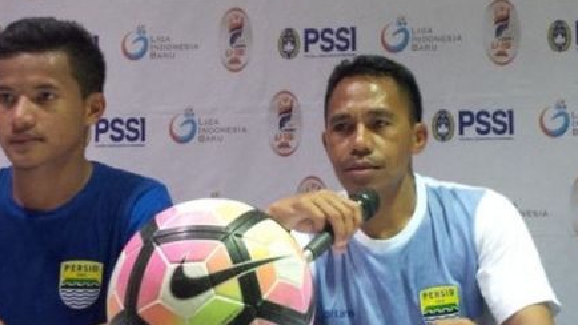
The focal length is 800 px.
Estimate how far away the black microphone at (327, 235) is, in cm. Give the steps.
Opposite edges: (304, 250), (377, 195)
Real span parallel to the image plane: about 12.7 cm
Span in the image = sqrt((377 - 304)^2 + (250 - 195)^2) = 91 px
Distance = focal length * real span / span in the image = 800 * 12.7 / 91 = 111.6 cm
